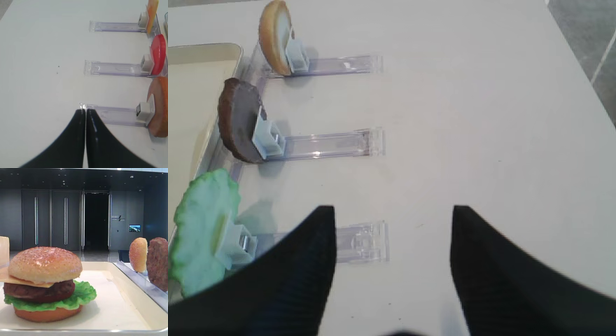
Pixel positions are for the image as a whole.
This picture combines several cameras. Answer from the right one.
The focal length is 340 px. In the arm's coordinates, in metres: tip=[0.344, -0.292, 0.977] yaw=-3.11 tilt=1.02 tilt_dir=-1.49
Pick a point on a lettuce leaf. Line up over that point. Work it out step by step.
Lettuce leaf: at (203, 227)
Spot straight below the gripper: (409, 332)
Offset right in the image ≈ -0.156 m
Offset up in the image ≈ 0.063 m
Image right, in the arm's axes = (cos(yaw), sin(yaw)) = (cos(-3.11), sin(-3.11)) = (-1.000, -0.032)
Image up, in the arm's axes = (-sin(yaw), cos(yaw)) = (0.032, -1.000)
Move = offset right · image right + offset up · image up = -0.156 · (-1.000, -0.032) + 0.063 · (0.032, -1.000) = (0.158, -0.058) m
New position = tip + move = (0.344, -0.292) + (0.158, -0.058) = (0.502, -0.350) m
Length of the move = √(0.158² + (-0.058)²) = 0.168 m
Lined up before moving (within 0.02 m)? 0.168 ≥ 0.02, so no
